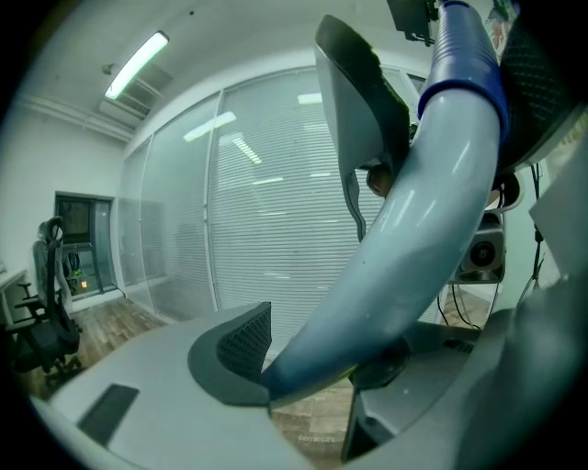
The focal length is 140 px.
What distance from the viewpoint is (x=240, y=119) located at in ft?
2.820

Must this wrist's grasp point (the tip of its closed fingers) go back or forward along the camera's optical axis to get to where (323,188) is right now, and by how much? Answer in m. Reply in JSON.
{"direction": "forward", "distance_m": 0.667}

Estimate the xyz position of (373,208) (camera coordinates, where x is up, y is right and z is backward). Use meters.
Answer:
(0.143, 0.427, -0.730)

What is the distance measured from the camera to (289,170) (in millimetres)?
808

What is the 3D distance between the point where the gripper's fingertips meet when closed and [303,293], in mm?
777

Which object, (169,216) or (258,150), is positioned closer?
(258,150)

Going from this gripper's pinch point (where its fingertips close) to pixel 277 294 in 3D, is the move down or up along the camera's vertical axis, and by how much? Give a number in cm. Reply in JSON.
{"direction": "down", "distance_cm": 33.8}

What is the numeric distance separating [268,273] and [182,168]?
1.206 m

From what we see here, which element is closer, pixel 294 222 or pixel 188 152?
pixel 294 222

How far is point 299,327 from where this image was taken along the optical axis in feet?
2.734

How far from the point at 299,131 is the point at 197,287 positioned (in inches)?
55.70

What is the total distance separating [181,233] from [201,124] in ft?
3.340

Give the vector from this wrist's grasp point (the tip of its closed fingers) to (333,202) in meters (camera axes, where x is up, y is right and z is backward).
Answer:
(0.234, 0.189, -0.661)

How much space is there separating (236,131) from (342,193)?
2.999ft

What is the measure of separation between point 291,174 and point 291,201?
0.168 metres

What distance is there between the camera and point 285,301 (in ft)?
2.766

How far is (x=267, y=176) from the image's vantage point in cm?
83.4

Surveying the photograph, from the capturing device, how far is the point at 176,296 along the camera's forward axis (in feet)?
3.409

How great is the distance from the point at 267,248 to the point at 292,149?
650 mm

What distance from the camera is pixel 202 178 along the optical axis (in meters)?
0.917

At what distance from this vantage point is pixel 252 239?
2.844 feet

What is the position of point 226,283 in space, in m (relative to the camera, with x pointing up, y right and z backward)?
(-0.363, -0.529, -0.919)

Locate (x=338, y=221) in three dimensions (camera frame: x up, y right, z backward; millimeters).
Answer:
(69, 227, -769)

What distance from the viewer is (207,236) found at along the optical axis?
36.28 inches

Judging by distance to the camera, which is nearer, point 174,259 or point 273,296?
point 273,296
